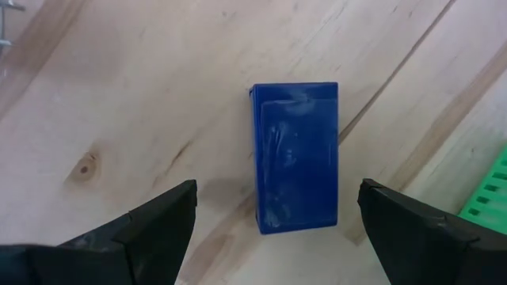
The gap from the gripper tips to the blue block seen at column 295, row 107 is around 36 mm.
